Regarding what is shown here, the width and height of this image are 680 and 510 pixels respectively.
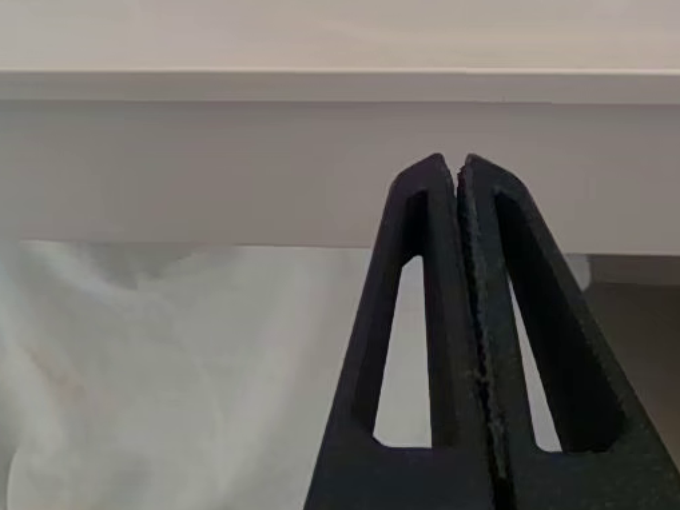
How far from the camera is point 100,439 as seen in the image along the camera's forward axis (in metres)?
0.672

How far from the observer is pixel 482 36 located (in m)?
0.331

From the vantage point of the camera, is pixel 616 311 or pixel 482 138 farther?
pixel 616 311

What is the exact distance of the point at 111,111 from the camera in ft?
1.140

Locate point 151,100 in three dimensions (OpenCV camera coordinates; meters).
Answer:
(-0.073, -0.061, 0.338)

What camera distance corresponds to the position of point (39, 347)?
2.074ft

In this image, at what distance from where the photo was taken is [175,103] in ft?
1.119

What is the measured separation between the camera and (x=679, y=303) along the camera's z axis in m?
0.851

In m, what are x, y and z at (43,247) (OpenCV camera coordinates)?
(-0.192, -0.006, 0.567)

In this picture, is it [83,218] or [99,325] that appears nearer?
[83,218]

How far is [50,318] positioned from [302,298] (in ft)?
0.622

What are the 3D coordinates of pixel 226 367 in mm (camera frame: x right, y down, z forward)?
(-79, 78, 609)

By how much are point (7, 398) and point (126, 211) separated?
0.347 meters

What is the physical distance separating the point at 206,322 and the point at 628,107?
1.160 feet

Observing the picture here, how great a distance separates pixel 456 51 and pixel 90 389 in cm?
43.1

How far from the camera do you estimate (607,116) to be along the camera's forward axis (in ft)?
1.063

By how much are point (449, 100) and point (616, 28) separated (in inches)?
2.89

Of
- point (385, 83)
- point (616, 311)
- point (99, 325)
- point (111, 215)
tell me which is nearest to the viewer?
point (385, 83)

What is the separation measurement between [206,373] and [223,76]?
1.094ft

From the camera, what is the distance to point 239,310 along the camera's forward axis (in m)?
0.577

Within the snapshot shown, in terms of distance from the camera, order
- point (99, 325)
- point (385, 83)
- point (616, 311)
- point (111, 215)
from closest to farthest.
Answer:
point (385, 83) → point (111, 215) → point (99, 325) → point (616, 311)

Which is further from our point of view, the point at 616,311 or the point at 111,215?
the point at 616,311

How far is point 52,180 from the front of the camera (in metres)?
0.381
